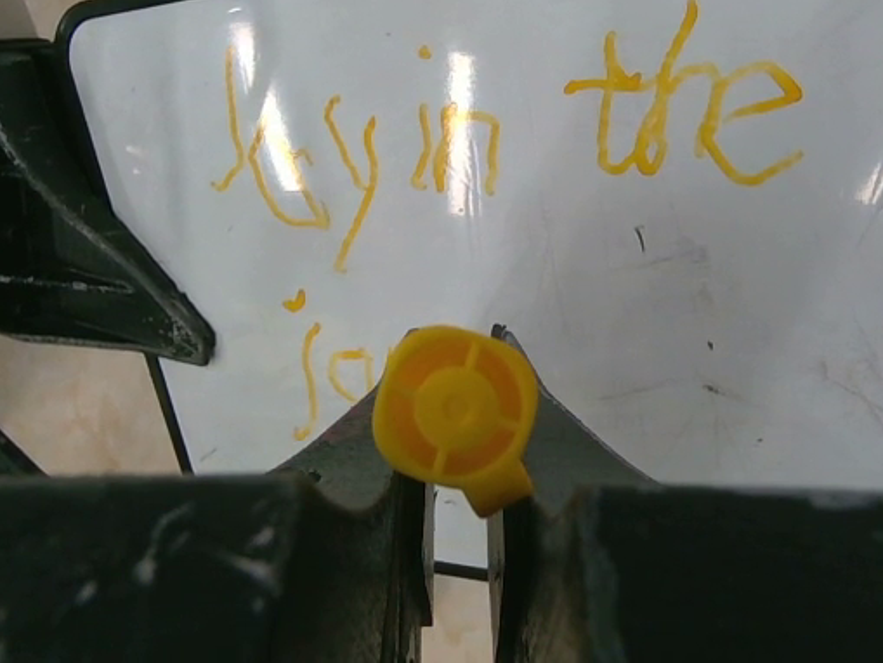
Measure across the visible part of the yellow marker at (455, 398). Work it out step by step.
Actual span ≈ 1.7 cm
Edges: (450, 484), (460, 329)
Span in the image = √((460 - 450)² + (484 - 329)²) = 155 px
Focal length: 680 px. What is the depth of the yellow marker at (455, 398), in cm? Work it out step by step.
Distance = focal length · actual span / span in the image = 680 · 1.7 / 155 = 7.5 cm
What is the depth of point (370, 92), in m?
0.195
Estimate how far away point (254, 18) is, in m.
0.200
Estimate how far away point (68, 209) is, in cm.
23.1
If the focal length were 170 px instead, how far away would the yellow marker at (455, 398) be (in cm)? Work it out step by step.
Distance = focal length · actual span / span in the image = 170 · 1.7 / 155 = 1.9 cm
